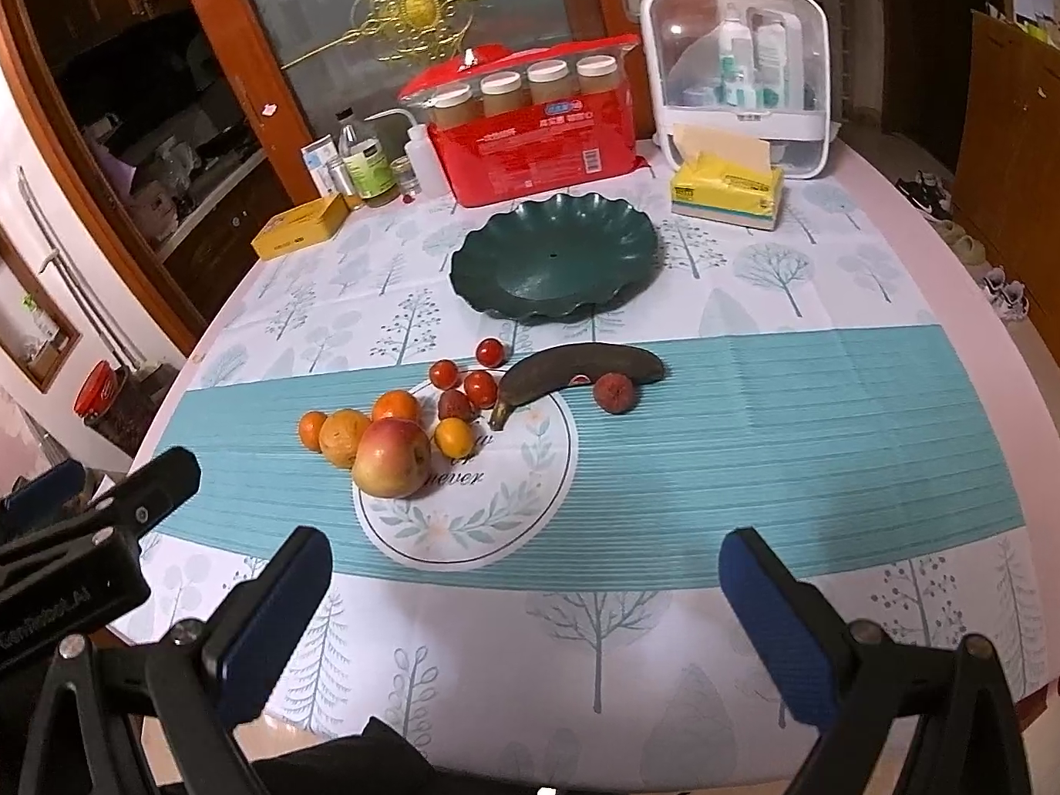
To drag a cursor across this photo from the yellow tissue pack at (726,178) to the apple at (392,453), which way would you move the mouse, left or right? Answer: Left.
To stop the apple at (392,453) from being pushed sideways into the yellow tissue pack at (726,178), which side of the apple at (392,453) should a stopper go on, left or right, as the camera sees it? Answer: Right.
